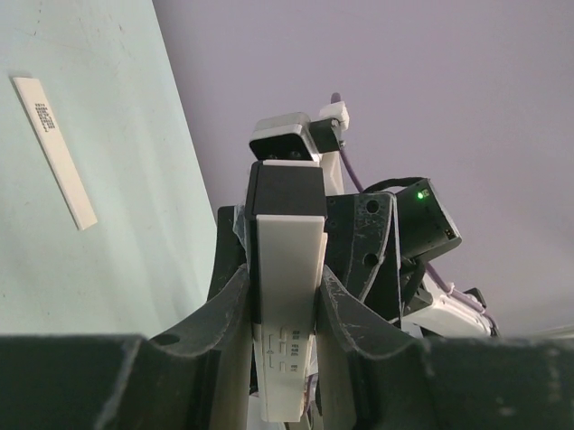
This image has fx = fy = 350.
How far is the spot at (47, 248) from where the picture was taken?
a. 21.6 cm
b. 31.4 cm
b
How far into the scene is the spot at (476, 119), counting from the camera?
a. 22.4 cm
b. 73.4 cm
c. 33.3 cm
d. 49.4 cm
b
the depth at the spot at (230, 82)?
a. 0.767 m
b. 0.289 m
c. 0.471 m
a
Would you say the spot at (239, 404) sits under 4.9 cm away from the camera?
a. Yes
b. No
b
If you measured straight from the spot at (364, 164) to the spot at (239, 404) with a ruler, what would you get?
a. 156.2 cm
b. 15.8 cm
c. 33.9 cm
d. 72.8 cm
d
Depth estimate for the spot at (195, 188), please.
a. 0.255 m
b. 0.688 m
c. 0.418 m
b
